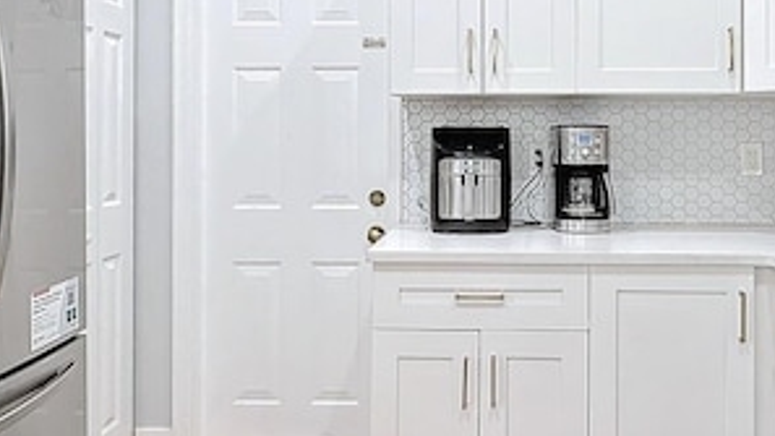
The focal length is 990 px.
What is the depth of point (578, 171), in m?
3.277
